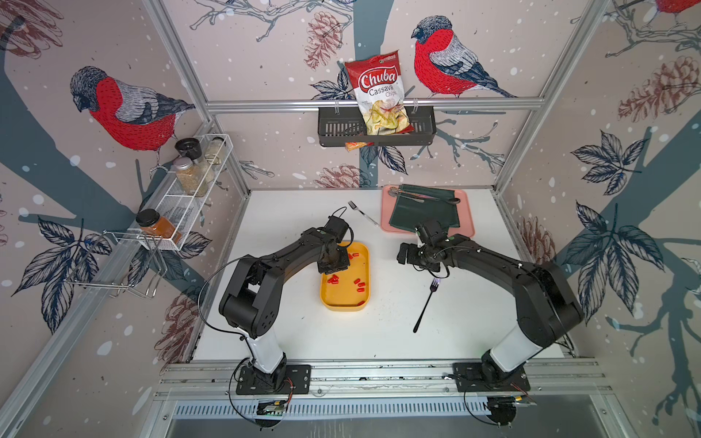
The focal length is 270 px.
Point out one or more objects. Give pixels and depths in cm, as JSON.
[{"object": "yellow plastic storage tray", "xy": [348, 289], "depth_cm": 91.7}, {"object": "orange spice jar", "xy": [149, 220], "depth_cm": 59.5}, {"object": "clear spice jar", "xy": [215, 147], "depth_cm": 87.7}, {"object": "purple black fork", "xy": [435, 283], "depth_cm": 92.8}, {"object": "dark green cloth", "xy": [408, 213], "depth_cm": 114.9}, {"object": "white wire spice rack", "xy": [165, 227], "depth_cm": 63.8}]
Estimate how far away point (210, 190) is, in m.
0.808
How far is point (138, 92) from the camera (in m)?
0.698
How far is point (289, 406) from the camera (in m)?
0.711
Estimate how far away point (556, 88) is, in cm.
88.6
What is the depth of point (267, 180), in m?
1.247
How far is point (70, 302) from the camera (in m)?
0.531
